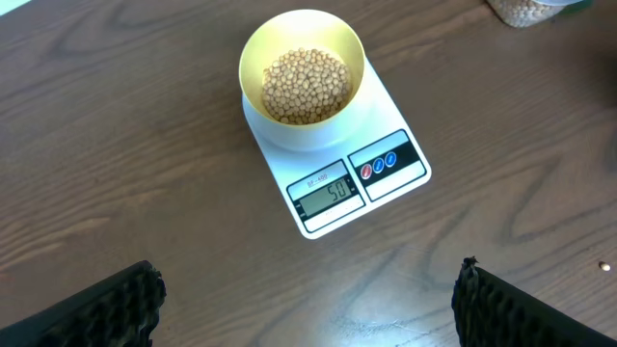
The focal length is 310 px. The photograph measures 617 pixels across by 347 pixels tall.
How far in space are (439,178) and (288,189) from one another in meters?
0.163

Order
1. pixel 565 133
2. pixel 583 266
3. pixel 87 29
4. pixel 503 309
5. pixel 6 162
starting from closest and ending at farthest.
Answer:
pixel 503 309 < pixel 583 266 < pixel 565 133 < pixel 6 162 < pixel 87 29

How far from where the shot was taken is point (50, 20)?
0.428 m

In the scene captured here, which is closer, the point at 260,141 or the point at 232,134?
the point at 260,141

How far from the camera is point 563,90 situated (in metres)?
0.347

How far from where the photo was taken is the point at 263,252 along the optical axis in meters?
0.339

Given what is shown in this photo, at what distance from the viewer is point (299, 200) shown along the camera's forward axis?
32.8 cm

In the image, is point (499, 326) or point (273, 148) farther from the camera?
point (273, 148)

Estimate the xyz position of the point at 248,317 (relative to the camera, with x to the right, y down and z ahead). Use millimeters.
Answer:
(-66, 150, 327)

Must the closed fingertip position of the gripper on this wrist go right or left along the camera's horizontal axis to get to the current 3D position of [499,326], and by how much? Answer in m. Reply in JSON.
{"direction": "right", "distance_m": 0.049}

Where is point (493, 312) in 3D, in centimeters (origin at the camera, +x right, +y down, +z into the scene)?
(4.7, 3.6, 8.1)

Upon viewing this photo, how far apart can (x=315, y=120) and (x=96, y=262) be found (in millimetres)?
294

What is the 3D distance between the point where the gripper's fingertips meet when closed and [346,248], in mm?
245

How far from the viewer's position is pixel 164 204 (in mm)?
360

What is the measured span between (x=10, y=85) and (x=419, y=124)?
1.736 feet

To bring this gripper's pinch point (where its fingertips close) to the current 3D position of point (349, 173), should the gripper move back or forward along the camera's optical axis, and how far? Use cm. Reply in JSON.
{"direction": "forward", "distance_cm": 23.3}

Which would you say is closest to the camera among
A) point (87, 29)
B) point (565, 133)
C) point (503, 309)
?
point (503, 309)

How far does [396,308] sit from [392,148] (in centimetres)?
16.4

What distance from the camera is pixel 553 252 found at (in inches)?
12.35

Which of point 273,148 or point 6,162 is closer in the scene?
point 273,148

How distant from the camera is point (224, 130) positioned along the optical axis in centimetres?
37.2

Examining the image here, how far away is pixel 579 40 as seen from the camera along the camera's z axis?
1.171 ft

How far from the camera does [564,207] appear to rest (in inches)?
12.66

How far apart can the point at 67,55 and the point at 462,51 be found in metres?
0.507

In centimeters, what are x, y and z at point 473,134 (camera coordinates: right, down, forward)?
(18.1, -4.4, 34.5)

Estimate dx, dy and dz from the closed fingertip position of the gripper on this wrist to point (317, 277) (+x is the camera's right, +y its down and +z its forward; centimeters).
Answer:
(0.8, 7.5, 23.4)

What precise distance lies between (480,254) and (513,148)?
0.398ft
